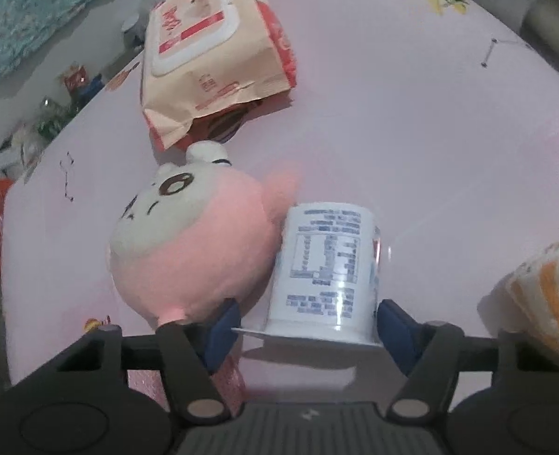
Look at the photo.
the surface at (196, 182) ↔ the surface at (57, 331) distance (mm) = 234
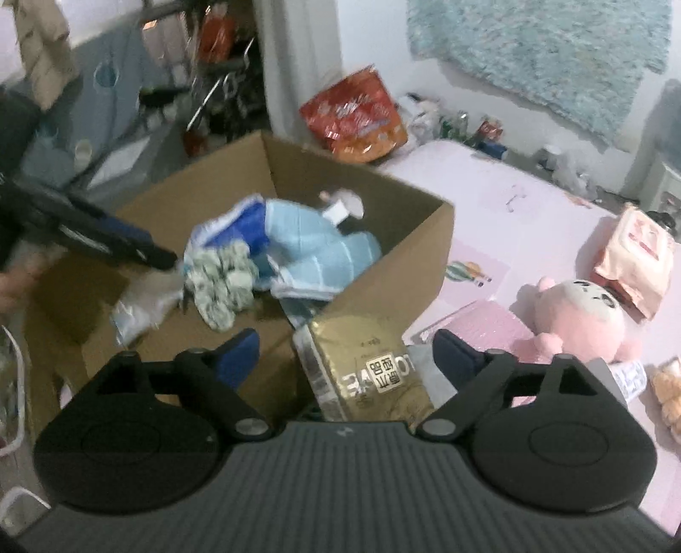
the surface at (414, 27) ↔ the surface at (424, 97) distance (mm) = 396
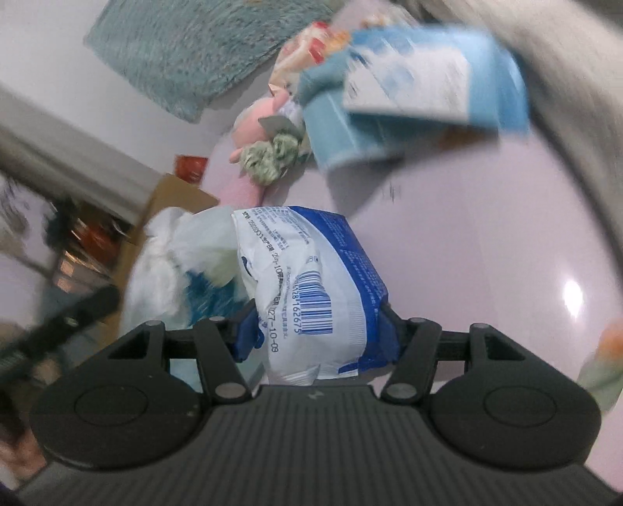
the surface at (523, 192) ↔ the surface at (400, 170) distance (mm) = 93
